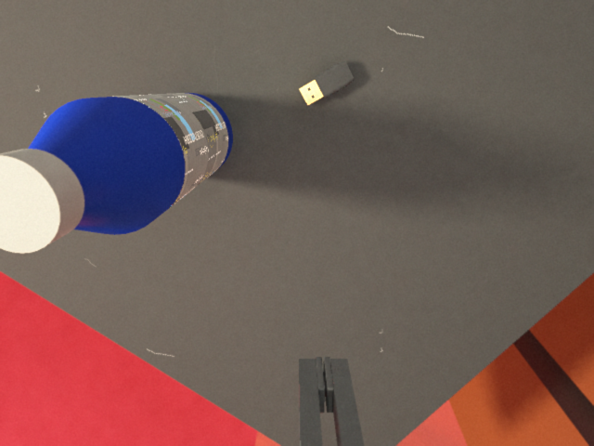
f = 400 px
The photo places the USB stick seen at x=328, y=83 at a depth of 0.260m.
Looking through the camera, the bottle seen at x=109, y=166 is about 0.143m away.
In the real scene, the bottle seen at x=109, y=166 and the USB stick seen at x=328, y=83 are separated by 0.162m, point to point.
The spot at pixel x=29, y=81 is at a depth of 0.281m.
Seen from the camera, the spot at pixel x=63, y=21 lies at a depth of 0.267m.
